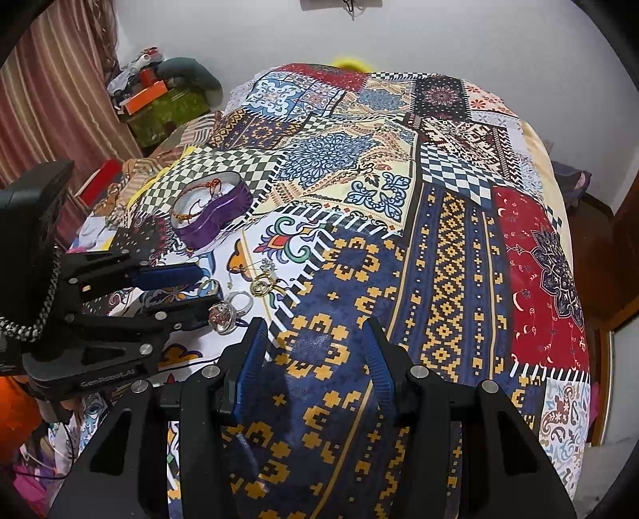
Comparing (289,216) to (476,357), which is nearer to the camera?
(476,357)

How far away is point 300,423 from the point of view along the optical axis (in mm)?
102

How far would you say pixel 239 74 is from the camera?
1182mm

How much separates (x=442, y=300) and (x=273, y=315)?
113 mm

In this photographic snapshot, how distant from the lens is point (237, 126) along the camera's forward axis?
43.7cm

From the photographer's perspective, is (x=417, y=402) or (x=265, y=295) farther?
(x=265, y=295)

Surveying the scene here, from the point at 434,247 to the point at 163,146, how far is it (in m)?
1.229

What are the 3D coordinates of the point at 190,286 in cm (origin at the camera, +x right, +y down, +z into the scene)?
(-9.7, 1.8, 18.1)

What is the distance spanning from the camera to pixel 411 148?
0.921 feet

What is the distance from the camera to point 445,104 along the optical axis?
43.8 centimetres

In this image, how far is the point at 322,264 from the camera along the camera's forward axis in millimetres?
174

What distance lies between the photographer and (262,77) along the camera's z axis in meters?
0.496

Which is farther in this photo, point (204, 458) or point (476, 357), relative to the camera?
point (476, 357)

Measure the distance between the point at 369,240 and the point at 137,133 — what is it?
186.1 cm

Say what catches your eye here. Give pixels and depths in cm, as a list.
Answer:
- cluttered green box (168, 107): 111.6 cm
- bedspread (439, 239): 18.4 cm

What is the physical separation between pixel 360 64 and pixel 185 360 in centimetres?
142.6

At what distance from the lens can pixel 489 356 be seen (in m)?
0.114

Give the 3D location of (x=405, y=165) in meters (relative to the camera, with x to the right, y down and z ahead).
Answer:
(0.097, -0.101, 0.228)
